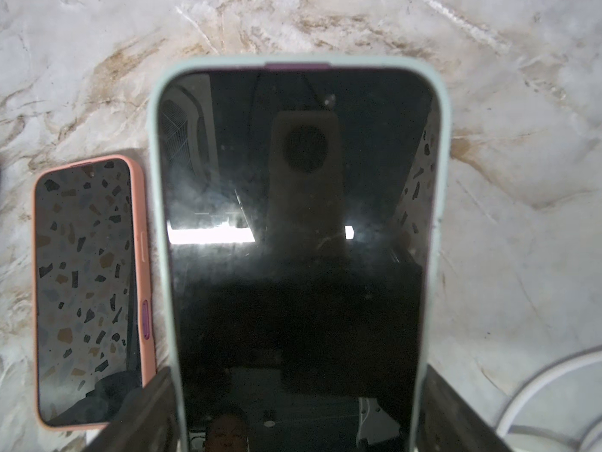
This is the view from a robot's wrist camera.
How far off is the point at (502,224) from the point at (220,421)?
A. 163 mm
B. 83 mm
C. 42 mm
D. 22 mm
Answer: A
What is the distance between the camera and the point at (502,224)?
A. 105 mm
B. 160 mm
Answer: B
How far does the point at (529,365) lie from the point of view of this shot?
A. 652 mm
B. 1344 mm
C. 316 mm
D. 153 mm
Answer: D
Find the distance between the point at (297,339) and the camera.
A. 446 mm
B. 85 mm
C. 257 mm
D. 148 mm
Answer: B
Tell me the distance between the camera and the point at (220,421).
A. 43 mm
B. 190 mm
C. 90 mm
D. 20 mm
Answer: C
